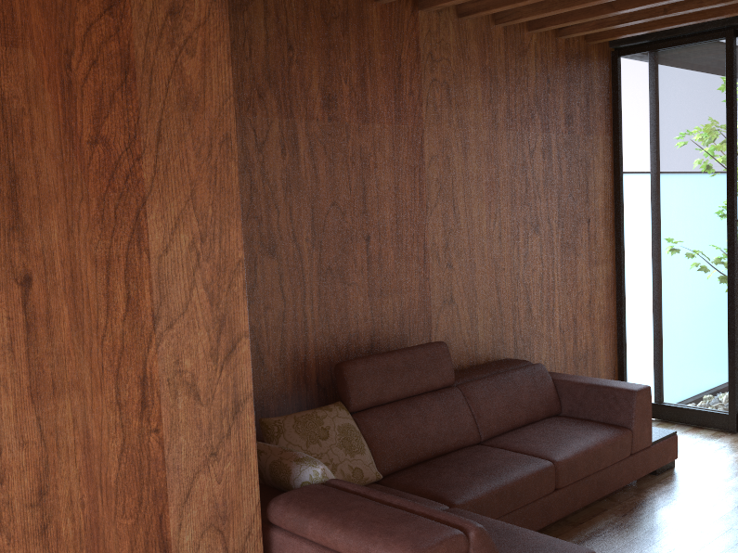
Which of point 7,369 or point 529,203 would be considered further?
point 529,203

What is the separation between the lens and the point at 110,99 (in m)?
2.02

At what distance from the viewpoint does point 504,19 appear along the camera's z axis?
13.7ft

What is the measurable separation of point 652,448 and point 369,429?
1507 mm

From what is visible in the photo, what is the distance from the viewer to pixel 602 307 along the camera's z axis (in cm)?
500

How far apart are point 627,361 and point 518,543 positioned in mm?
2819

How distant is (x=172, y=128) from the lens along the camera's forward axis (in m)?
2.13

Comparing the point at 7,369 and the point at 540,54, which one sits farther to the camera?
the point at 540,54

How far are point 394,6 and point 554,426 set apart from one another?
2083 millimetres

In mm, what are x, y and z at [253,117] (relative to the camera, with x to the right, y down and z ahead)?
(-451, -626, 3284)

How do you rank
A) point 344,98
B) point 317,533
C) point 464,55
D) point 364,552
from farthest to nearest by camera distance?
point 464,55 → point 344,98 → point 317,533 → point 364,552

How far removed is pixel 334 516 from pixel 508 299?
2.37 metres

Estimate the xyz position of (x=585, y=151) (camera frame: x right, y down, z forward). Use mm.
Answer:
(1283, -741, 4816)

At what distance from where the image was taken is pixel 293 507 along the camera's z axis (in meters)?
2.32

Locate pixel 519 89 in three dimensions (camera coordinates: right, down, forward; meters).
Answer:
(0.81, -1.00, 4.38)

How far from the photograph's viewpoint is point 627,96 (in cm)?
493

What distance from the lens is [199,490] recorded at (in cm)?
221

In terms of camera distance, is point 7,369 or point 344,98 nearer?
point 7,369

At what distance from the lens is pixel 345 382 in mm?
3354

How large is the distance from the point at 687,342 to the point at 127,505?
3.67 m

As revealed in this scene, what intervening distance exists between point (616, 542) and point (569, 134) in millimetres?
2400

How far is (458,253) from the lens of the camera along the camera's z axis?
410 cm

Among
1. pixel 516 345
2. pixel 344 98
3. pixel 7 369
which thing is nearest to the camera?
pixel 7 369
